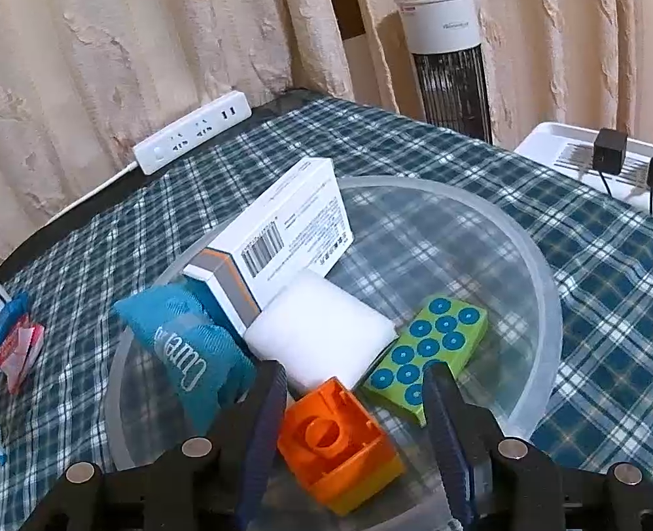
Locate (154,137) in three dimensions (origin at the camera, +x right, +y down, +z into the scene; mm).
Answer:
(-251, -183, 527)

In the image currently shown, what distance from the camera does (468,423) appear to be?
0.08 meters

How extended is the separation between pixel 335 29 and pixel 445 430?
577 millimetres

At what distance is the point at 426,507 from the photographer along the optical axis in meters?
0.10

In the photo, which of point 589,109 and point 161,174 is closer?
point 161,174

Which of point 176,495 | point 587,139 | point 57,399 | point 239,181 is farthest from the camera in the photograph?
point 587,139

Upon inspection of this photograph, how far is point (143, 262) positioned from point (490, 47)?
0.65m

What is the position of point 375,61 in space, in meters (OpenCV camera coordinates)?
(0.073, -0.321, 0.573)

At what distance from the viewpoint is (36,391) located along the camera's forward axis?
9.99 inches

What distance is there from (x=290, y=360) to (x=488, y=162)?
0.22m

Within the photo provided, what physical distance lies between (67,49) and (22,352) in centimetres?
41.7

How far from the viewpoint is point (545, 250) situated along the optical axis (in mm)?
205

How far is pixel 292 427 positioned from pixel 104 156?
567 millimetres

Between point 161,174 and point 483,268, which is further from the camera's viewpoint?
point 161,174

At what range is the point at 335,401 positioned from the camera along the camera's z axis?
0.13 metres

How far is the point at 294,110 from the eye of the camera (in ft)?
1.73

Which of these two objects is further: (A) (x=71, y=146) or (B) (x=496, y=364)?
(A) (x=71, y=146)

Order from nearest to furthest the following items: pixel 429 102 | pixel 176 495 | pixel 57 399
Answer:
pixel 176 495 < pixel 57 399 < pixel 429 102

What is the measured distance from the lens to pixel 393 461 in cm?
12.5

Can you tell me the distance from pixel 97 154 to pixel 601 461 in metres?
0.66

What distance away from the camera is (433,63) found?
0.55m

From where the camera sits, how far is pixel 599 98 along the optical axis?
30.70 inches

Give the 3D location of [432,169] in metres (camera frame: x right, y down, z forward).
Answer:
(0.083, -0.075, 0.303)
